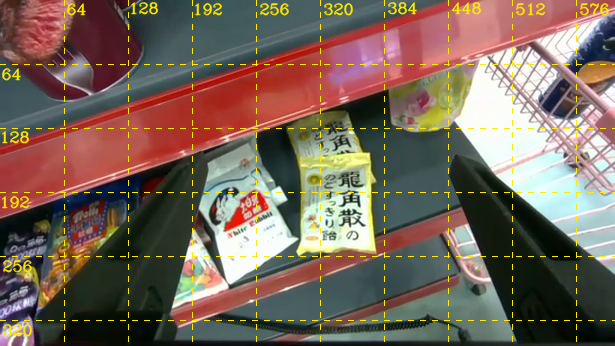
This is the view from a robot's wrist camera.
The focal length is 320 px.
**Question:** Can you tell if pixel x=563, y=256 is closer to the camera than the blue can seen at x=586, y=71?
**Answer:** yes

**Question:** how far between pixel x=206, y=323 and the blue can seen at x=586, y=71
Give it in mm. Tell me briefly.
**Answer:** Somewhere around 985 millimeters.

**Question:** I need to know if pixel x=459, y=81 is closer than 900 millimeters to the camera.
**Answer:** yes

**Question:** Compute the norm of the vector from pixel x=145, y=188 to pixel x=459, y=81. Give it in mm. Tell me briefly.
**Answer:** Estimated: 647 millimeters.

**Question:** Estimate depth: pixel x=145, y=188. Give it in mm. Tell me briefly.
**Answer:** Its depth is about 657 millimeters.

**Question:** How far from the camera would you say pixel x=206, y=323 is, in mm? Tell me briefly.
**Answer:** It's 900 millimeters away.

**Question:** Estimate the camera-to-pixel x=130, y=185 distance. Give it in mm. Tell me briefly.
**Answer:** Looks like 648 millimeters.

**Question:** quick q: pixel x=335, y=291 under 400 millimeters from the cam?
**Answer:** no

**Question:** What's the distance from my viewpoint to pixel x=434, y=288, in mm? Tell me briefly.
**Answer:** Looks like 884 millimeters.

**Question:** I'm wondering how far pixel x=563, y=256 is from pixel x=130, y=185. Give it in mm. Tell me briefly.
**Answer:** About 708 millimeters, straight-line.

